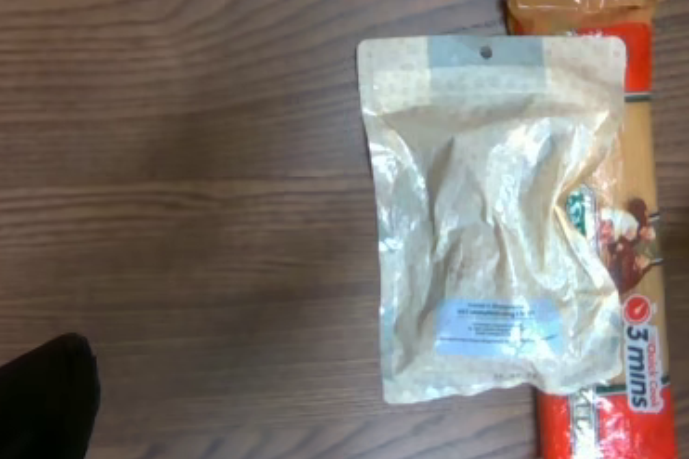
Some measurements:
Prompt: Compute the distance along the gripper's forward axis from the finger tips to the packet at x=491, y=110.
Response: Something like 27.7 centimeters.

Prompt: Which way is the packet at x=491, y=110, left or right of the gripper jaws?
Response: The packet at x=491, y=110? right.

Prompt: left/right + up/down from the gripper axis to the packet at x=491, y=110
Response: Shift 5.2 centimeters to the right and 6.7 centimeters down.

